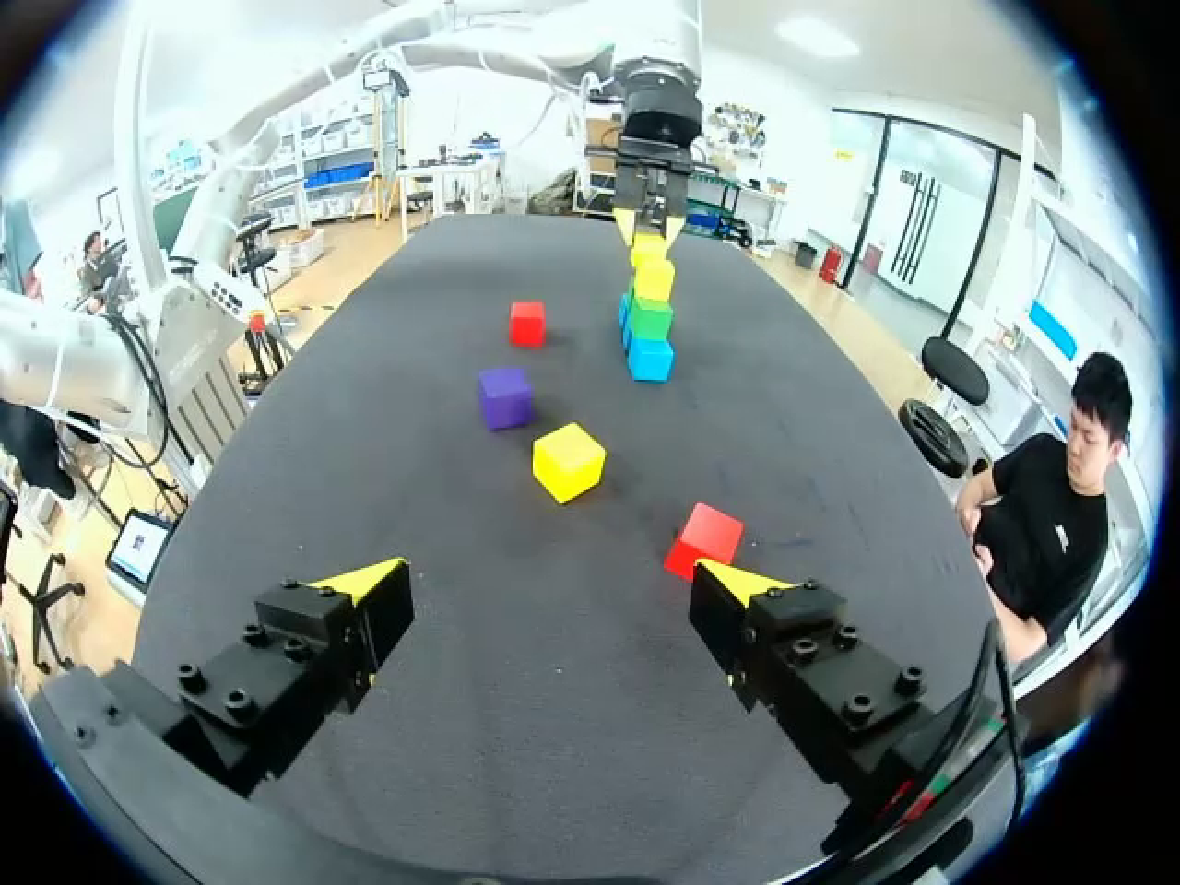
Would a depth camera at this viewpoint give the red cube @ (710, 535) a lesser depth reading than the blue cube @ (649, 358)?
Options: yes | no

yes

Suppose a leash fixed at the camera lets a toy go as far as the green cube @ (649, 318) at most. Could the toy get to the red cube @ (710, 535)?
Options: yes | no

yes

